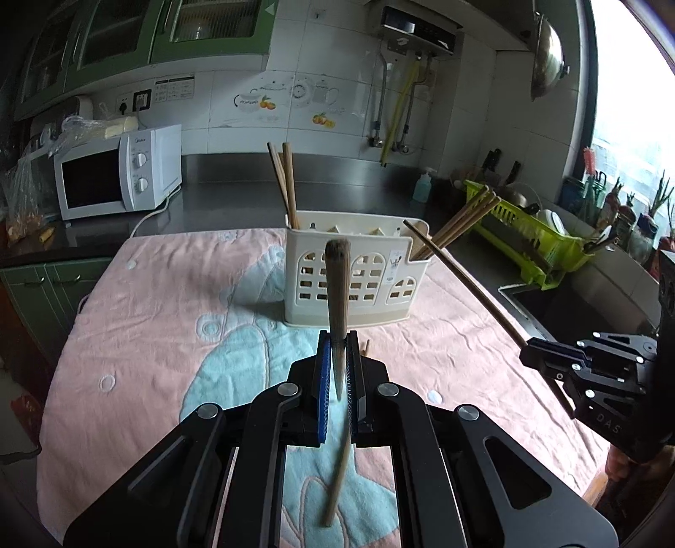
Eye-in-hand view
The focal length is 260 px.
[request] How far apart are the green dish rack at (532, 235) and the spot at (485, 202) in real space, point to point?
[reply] That's roughly 489 mm.
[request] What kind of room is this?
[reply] A kitchen
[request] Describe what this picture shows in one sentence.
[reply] A black gripper holds a wooden stick upright in front of a white plastic holder with more sticks in it, while a second gripper on the right holds another stick, with a microwave and a dish rack in the background.
